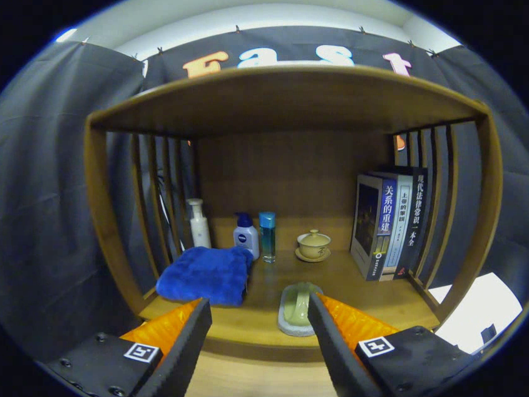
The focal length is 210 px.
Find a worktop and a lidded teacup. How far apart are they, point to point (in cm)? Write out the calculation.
Worktop: at (253, 325), depth ≈ 29.7 cm
Lidded teacup: at (314, 243), depth ≈ 48.5 cm
Gap in the image plane ≈ 19.7 cm
Depth gap = 48.5 - 29.7 = 18.8 cm
Distance = √(gap in the image plane² + depth gap²) = √(19.7² + 18.8²) = 27.2 cm
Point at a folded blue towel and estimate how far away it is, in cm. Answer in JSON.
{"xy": [205, 273], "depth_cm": 37.1}
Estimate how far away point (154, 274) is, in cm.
37.9
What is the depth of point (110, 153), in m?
0.77
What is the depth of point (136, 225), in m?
0.99
